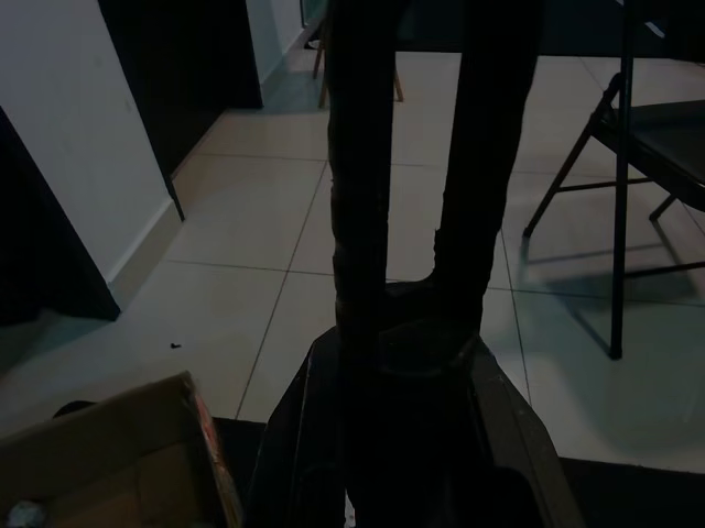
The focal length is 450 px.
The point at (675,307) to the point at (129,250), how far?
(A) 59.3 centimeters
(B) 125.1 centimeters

(B)

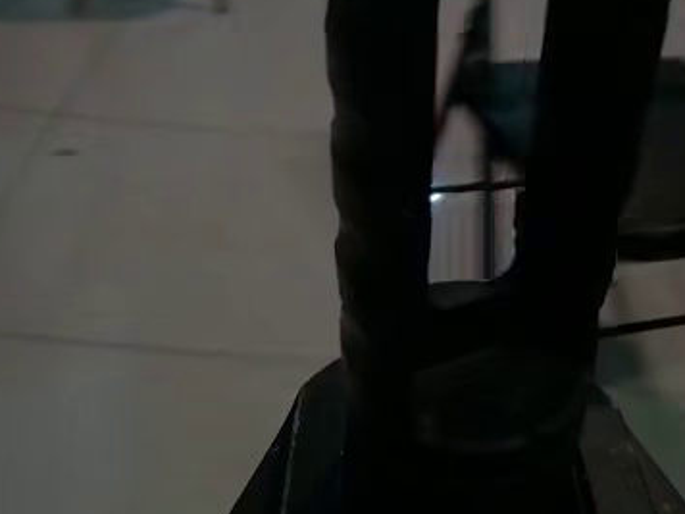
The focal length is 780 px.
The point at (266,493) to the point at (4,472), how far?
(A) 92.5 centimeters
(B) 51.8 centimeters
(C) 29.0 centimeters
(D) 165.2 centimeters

(A)

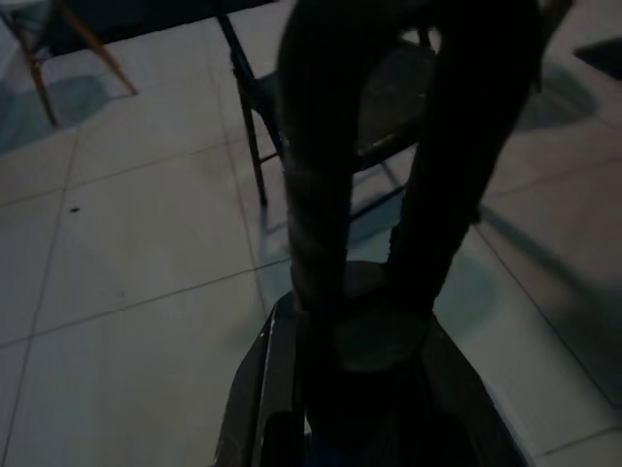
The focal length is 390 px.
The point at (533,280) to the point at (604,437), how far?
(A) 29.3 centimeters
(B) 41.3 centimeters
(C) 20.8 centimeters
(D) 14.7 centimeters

(A)

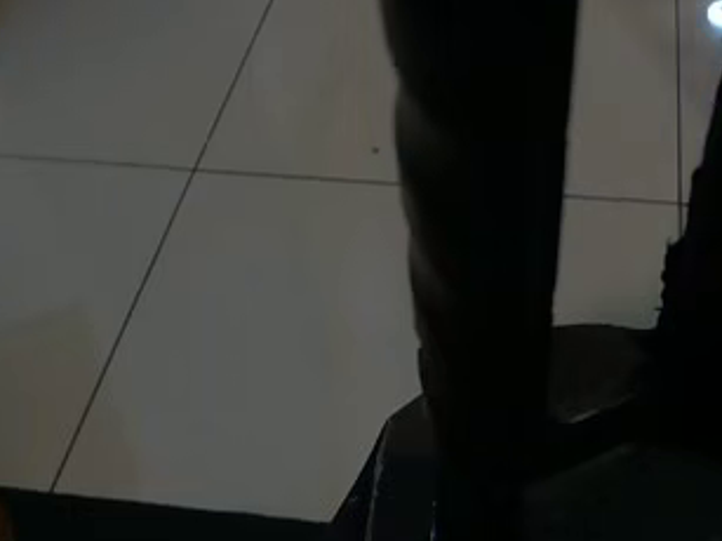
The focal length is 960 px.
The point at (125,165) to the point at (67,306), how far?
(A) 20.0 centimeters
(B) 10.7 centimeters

(A)

